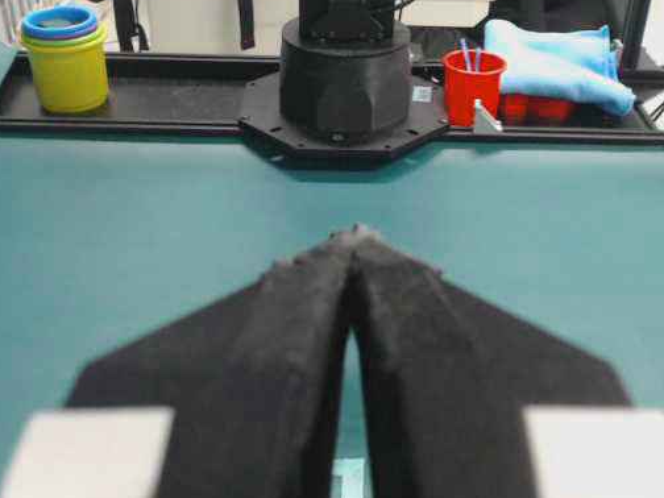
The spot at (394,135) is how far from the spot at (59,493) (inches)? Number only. 26.9
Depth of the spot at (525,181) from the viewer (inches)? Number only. 27.9
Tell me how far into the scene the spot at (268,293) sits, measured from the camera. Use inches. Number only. 3.6
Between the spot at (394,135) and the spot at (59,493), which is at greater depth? spot at (394,135)
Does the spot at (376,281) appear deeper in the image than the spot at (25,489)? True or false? True
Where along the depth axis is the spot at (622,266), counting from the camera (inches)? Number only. 24.2
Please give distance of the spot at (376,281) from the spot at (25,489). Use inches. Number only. 1.8
